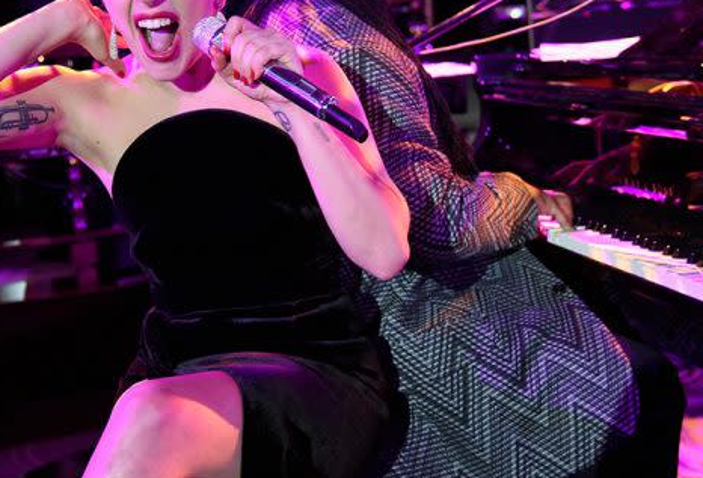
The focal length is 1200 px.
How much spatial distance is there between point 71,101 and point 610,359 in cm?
106

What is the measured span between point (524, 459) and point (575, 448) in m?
0.09

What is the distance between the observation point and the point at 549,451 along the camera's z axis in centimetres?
208

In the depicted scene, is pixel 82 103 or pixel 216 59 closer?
pixel 216 59

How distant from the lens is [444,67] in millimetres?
4048

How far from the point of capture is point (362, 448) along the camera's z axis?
1962mm

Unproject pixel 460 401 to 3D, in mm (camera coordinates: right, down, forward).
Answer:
(192, 285, 2109)

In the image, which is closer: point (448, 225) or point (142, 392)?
point (142, 392)

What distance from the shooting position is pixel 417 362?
2141 millimetres

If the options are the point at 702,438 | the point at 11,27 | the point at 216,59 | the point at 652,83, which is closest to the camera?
the point at 216,59

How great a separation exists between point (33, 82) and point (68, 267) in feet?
11.0

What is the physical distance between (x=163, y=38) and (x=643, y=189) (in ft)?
4.06

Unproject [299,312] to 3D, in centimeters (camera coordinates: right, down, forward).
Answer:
(-9, 12, 202)

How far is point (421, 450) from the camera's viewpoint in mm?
2101

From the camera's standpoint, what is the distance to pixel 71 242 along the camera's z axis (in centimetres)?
489

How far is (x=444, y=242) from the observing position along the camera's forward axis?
7.08 ft

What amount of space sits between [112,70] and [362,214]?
604 mm

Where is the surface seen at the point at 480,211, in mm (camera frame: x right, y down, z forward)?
(235, -50, 2178)

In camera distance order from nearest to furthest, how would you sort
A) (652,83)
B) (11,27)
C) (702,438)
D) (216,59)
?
(216,59), (11,27), (652,83), (702,438)

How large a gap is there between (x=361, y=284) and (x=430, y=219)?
188mm

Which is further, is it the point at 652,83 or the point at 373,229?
the point at 652,83

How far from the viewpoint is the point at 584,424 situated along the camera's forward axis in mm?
2072

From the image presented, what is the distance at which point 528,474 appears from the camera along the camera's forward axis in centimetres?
209
